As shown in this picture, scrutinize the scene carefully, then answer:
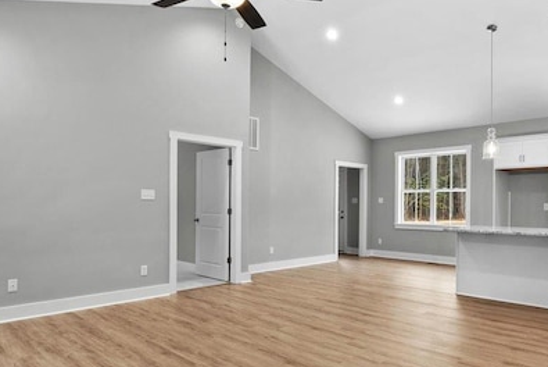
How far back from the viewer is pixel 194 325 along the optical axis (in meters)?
4.22

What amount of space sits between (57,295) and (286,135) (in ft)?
14.5

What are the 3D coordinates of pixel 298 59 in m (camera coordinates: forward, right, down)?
(7.38, 0.47, -2.13)

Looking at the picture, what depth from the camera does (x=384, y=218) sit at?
930 cm

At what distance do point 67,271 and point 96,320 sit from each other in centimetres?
77

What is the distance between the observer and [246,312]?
4.69m

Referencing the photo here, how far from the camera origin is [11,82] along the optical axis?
481 cm

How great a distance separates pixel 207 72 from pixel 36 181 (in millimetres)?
2548

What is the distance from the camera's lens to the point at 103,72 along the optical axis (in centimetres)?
534

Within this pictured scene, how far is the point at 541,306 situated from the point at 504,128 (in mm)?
3990

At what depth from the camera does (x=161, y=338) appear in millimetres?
3870

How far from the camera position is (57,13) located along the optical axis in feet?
16.7

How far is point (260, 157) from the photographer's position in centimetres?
746

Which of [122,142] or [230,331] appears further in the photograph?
[122,142]

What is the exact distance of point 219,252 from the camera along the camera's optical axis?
6635 millimetres

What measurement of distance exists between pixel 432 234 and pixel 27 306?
690 cm

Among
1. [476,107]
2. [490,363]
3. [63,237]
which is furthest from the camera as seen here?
[476,107]

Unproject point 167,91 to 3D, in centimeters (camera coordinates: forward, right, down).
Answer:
(579, -134, -118)

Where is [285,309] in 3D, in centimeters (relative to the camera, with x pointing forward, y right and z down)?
(475, 14, 143)

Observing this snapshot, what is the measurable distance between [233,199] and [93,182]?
195cm

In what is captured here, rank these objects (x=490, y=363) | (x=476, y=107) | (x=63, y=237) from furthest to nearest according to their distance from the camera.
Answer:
(x=476, y=107) → (x=63, y=237) → (x=490, y=363)

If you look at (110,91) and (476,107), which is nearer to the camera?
(110,91)

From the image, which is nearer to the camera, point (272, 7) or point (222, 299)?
point (222, 299)
